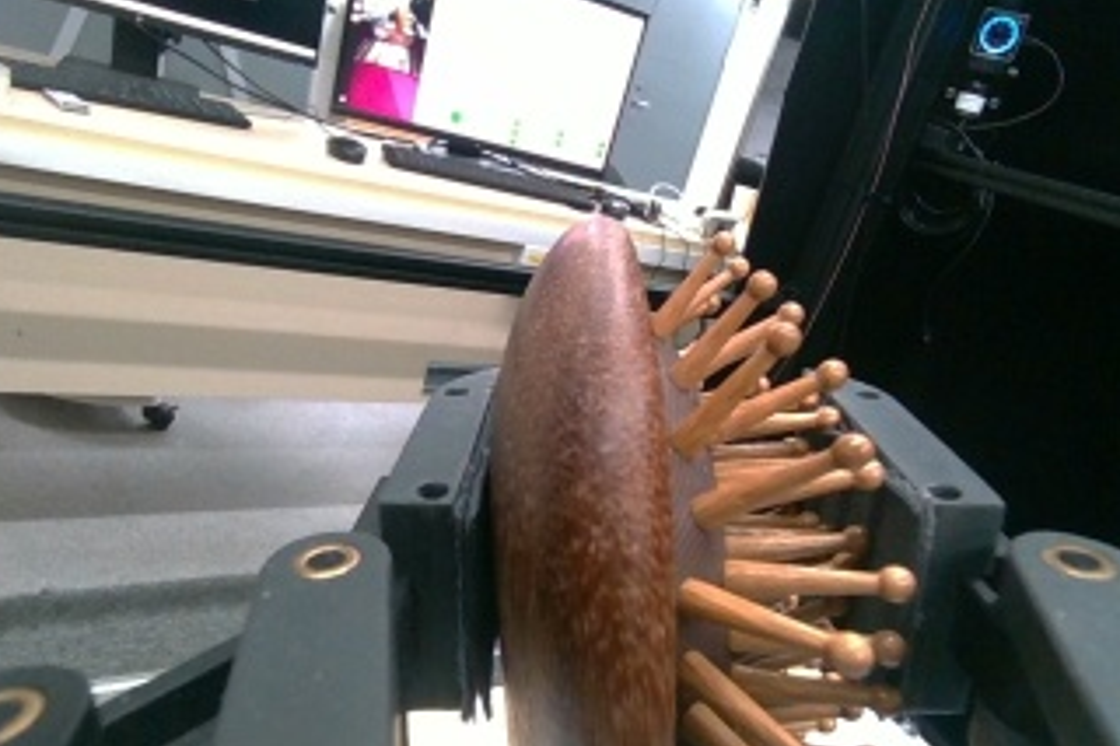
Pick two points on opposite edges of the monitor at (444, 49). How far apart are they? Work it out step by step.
Actual size ≈ 61.0 cm
Endpoints: (344, 28), (627, 90)
Size in the image = √((627 − 344)² + (90 − 28)²) = 290 px
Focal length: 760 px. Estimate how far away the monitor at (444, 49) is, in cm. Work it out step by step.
Distance from the camera = focal length × actual size / size in the image = 760 × 61.0 / 290 = 159.9 cm
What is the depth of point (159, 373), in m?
1.249
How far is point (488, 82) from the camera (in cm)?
157.0
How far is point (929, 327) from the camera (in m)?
1.394
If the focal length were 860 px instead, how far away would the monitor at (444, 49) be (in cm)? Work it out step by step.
Distance from the camera = focal length × actual size / size in the image = 860 × 61.0 / 290 = 180.9 cm
